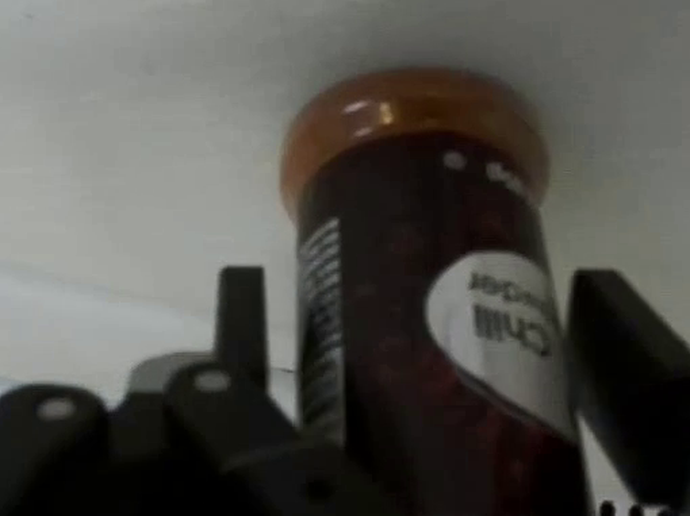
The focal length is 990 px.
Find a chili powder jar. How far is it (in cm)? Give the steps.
Location: (422, 315)
Edge pixels: (298, 328), (554, 295)
Size in the image = sqrt((554 - 298)^2 + (328 - 295)^2) = 258 px
Physical size ≈ 4.2 cm
Depth = focal length * physical size / size in the image = 990 * 4.2 / 258 = 16.1 cm
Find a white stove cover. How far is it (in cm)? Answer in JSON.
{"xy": [64, 115], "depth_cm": 19.6}
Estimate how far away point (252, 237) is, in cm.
22.0
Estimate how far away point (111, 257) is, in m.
0.231
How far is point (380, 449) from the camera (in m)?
0.140
